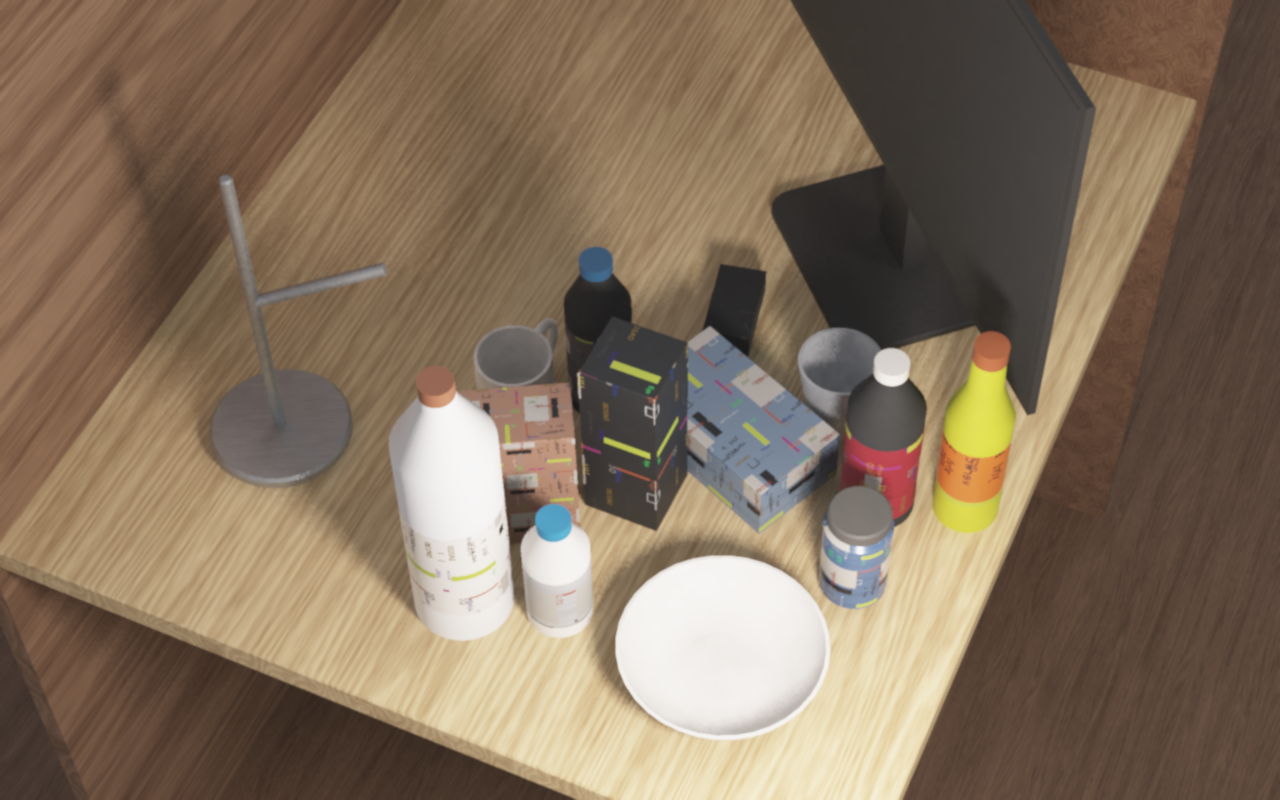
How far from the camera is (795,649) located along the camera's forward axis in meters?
2.012

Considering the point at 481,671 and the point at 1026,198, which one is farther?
the point at 481,671

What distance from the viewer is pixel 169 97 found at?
83.88 inches

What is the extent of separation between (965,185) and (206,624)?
76.4cm

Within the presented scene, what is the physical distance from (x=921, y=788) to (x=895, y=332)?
0.774 m

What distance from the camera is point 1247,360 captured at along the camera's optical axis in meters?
3.177

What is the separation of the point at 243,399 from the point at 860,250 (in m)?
0.614

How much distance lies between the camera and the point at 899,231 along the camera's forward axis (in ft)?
7.385

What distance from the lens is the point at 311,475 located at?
2137 millimetres

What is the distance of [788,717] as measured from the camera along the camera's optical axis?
6.354 ft

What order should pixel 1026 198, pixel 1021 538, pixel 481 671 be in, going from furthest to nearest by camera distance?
pixel 1021 538, pixel 481 671, pixel 1026 198

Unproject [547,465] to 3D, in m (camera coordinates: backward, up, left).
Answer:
(-2.009, -0.056, 0.079)

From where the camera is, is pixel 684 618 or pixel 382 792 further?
pixel 382 792

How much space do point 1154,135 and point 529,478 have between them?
2.630ft

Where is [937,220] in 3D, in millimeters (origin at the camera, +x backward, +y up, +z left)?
(-2109, 162, -268)

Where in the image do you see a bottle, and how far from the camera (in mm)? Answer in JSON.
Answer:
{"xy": [976, 441], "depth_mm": 1992}

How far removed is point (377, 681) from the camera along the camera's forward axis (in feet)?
6.608

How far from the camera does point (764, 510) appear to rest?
207.8 cm
